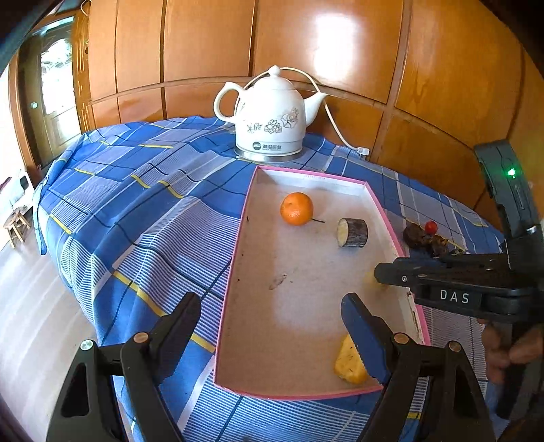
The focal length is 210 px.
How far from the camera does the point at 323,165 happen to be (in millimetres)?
412

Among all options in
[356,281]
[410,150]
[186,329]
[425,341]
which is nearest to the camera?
[186,329]

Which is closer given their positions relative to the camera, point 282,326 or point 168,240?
point 282,326

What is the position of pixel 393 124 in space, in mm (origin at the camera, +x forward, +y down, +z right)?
(411, -288, 317)

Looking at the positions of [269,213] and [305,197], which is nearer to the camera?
[305,197]

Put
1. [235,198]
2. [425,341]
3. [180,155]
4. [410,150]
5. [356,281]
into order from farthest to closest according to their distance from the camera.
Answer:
[410,150] → [180,155] → [235,198] → [356,281] → [425,341]

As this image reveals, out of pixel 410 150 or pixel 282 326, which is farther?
pixel 410 150

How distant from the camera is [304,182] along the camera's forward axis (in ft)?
1.078

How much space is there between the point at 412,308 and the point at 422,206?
0.295 m

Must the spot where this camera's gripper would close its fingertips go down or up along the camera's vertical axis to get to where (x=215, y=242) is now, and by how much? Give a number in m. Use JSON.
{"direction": "up", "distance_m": 0.029}

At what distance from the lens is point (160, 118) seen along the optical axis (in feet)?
2.182

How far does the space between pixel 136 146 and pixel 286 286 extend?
1.866ft

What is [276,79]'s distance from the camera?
323mm

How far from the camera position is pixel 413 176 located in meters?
0.468

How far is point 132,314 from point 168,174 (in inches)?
10.68

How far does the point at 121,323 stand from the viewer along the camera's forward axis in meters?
0.160

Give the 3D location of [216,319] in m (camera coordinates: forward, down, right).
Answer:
(0.176, 0.076, -0.049)

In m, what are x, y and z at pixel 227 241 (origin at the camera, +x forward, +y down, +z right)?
(0.241, 0.005, -0.050)

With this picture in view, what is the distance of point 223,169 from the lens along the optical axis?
35.9 cm

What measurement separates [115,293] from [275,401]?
19.5 cm

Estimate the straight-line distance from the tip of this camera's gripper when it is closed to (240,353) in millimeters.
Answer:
69

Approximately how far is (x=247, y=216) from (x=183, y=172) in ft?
0.562

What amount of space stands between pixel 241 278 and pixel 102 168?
48.0 cm

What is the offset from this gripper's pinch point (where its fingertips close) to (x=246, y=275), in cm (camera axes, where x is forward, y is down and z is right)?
(7.7, 0.4, -2.4)

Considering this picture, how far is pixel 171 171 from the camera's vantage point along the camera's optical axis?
347 mm

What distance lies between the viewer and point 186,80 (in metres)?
0.522

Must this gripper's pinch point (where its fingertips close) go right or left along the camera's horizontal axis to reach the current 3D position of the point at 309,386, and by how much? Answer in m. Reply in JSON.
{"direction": "right", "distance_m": 0.032}
